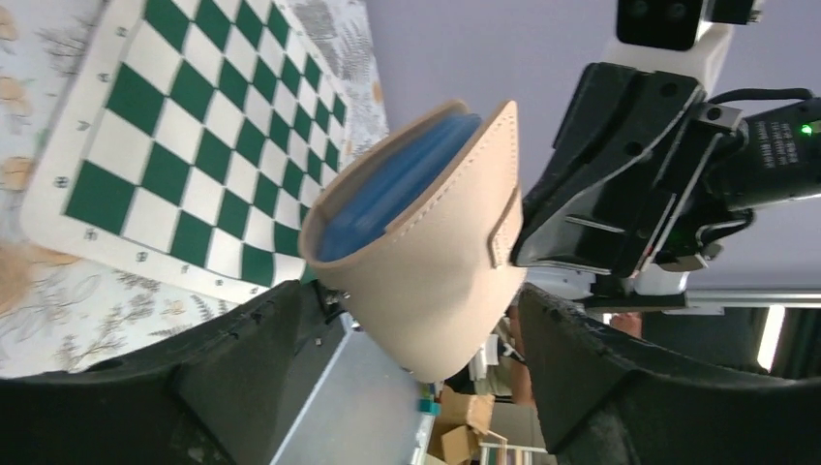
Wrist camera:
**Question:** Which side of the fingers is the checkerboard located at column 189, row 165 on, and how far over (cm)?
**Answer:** left by 17.1

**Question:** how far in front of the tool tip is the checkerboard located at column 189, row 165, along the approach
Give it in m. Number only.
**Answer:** 0.167

